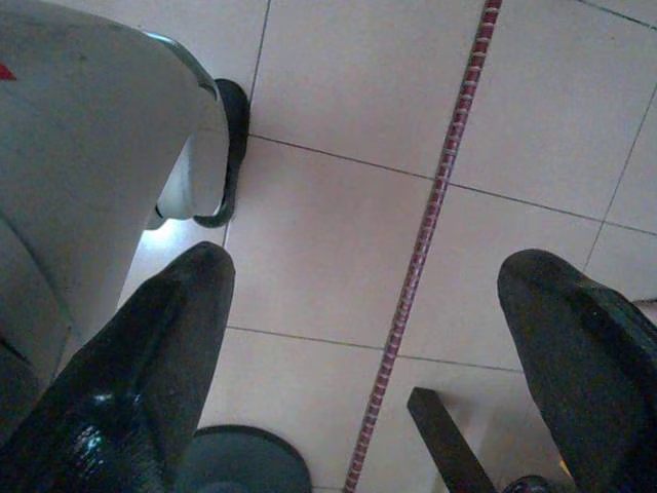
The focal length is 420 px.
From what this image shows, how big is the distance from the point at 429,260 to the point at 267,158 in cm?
29.7

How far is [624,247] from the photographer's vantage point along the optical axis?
703mm

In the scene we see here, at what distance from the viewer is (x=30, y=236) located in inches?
3.40

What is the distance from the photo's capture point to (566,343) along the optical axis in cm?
7.4

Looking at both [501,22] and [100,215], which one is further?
[501,22]

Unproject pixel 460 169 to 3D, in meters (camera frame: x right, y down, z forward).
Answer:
(0.204, -0.106, 0.624)

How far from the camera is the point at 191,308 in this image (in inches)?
2.85

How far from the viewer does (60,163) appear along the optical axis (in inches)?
3.86

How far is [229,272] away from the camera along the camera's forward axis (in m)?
0.099

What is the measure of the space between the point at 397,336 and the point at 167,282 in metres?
0.644

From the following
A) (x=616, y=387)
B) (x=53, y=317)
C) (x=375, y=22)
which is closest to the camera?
(x=616, y=387)

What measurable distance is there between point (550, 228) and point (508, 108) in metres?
0.211

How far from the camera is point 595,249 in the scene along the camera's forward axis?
695 mm

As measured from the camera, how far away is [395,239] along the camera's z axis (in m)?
0.642

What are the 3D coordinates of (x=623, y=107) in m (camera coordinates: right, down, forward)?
(0.461, -0.205, 0.632)

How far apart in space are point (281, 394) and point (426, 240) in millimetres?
345

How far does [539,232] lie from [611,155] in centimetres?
16.3

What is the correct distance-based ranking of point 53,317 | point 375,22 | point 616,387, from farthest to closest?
point 375,22, point 53,317, point 616,387

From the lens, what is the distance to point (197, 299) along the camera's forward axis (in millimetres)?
76

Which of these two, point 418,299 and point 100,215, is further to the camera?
point 418,299

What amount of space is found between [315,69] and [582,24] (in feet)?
1.286

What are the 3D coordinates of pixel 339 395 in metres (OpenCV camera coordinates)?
(0.024, 0.263, 0.699)
